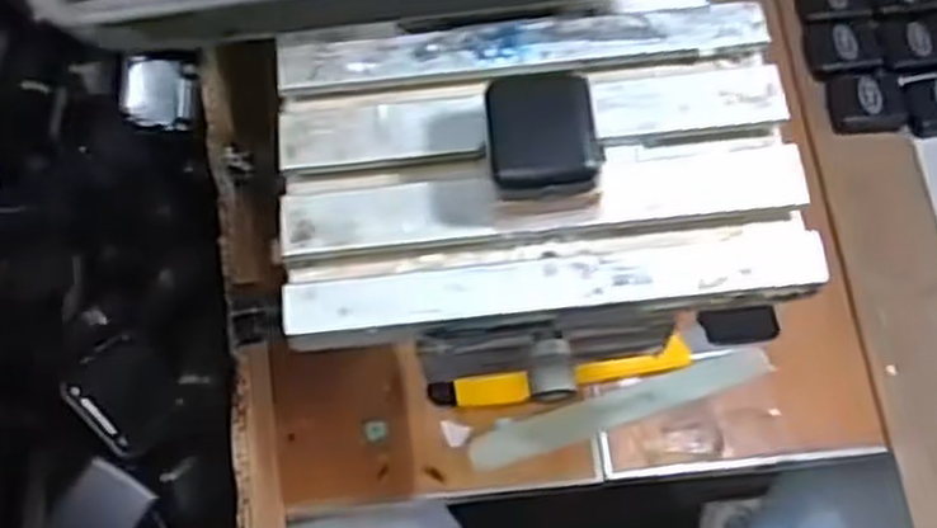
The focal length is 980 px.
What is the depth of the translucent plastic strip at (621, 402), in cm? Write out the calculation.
Edges: (468, 455), (769, 360)
Real size ≈ 17.8 cm
Size in the image = √((769 − 468)² + (455 − 360)²) = 316 px
Depth = focal length × real size / size in the image = 980 × 17.8 / 316 = 55.2 cm
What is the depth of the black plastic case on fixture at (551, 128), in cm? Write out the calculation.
Edges: (541, 73), (541, 197)
Real size ≈ 4.3 cm
Size in the image = 197 − 73 = 124 px
Depth = focal length × real size / size in the image = 980 × 4.3 / 124 = 34.0 cm
